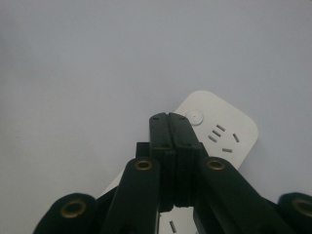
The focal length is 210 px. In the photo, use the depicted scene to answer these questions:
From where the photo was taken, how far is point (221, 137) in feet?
0.575

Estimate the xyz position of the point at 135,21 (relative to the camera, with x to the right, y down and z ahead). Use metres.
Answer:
(-0.028, -0.124, 0.275)

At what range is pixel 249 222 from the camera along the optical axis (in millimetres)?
49

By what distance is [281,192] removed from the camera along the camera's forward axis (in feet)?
0.625

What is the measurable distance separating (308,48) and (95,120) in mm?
265

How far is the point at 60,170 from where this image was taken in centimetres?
18.9

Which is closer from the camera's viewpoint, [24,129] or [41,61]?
[24,129]

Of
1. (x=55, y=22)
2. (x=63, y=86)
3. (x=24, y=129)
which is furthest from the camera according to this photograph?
(x=55, y=22)

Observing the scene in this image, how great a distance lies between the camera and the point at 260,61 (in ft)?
0.831

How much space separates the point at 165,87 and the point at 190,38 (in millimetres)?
79

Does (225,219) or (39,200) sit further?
(39,200)

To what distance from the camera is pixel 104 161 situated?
195mm

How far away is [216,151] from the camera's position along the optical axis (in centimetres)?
17.0

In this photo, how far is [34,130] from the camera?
0.671 ft

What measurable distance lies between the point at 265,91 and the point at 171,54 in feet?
0.367

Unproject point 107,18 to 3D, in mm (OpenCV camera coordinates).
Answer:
(-64, -131, 276)

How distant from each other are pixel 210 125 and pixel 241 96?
0.075 m

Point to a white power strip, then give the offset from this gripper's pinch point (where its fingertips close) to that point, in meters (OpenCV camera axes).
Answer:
[226,131], offset (0.056, 0.005, 0.065)
